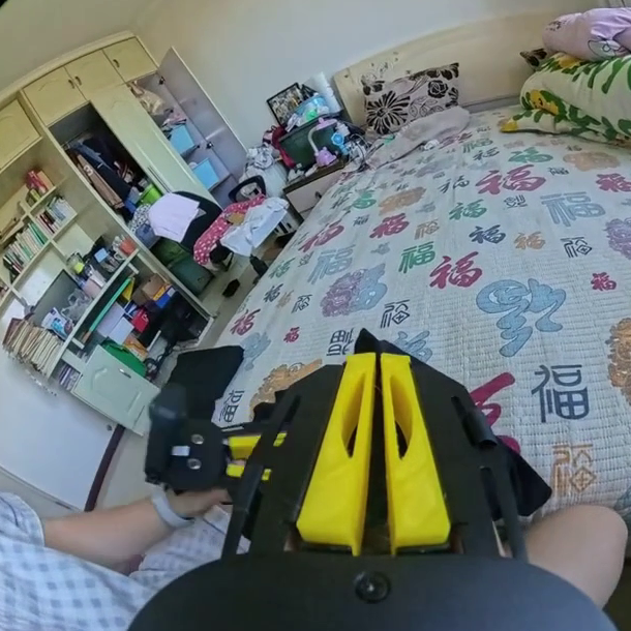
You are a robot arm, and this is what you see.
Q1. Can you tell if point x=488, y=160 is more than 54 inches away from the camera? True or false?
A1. false

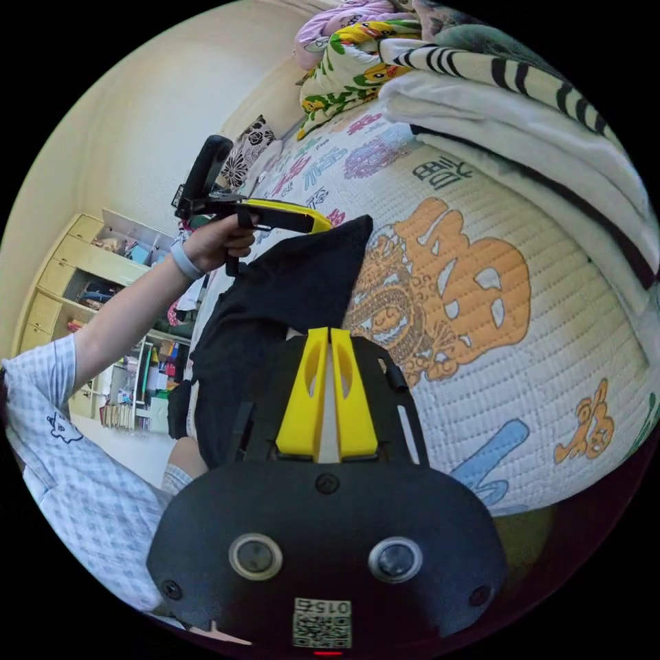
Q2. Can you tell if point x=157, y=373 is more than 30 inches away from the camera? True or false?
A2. true

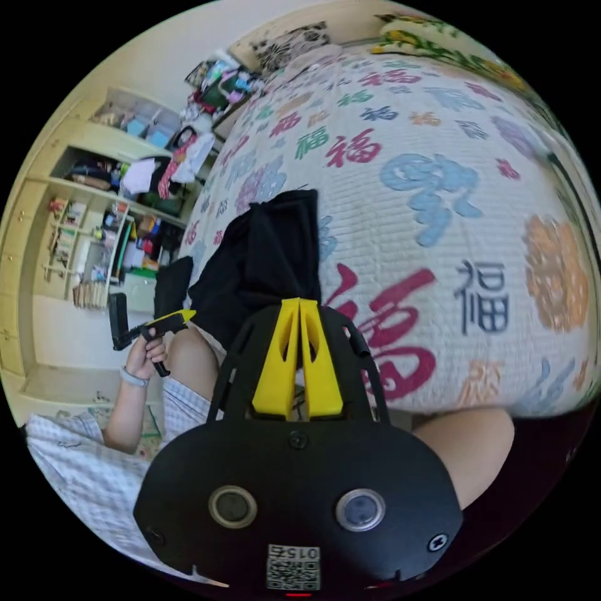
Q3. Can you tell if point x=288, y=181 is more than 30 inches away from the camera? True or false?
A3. false

